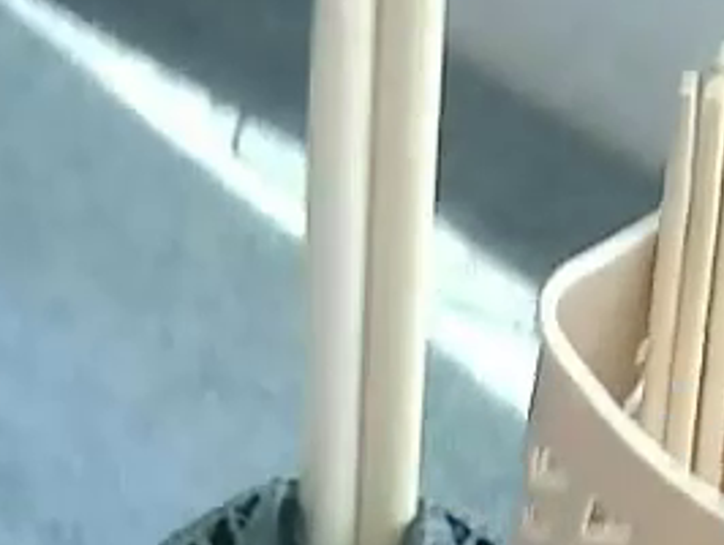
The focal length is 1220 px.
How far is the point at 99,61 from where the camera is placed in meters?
0.56

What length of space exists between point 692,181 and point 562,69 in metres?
0.32

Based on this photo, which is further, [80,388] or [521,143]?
[521,143]

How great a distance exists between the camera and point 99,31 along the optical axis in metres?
0.58

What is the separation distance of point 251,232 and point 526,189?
118mm

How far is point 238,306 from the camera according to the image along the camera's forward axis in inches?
17.66

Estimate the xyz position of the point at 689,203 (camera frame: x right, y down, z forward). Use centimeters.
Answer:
(6.4, -1.4, 23.5)

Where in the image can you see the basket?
(670, 456)

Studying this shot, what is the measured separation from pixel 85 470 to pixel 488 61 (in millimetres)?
286

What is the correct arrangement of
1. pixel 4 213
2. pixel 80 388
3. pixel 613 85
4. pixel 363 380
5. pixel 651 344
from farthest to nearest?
pixel 613 85 → pixel 4 213 → pixel 80 388 → pixel 651 344 → pixel 363 380

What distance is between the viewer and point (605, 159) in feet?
1.74

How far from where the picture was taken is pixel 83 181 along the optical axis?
496mm

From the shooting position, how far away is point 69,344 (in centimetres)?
42.9

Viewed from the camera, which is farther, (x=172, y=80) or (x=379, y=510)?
(x=172, y=80)

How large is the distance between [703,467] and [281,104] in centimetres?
32.5

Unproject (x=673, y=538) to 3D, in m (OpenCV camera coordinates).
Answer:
(0.054, 0.046, 0.208)

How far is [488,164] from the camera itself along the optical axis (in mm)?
523

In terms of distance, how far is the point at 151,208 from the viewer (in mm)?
485
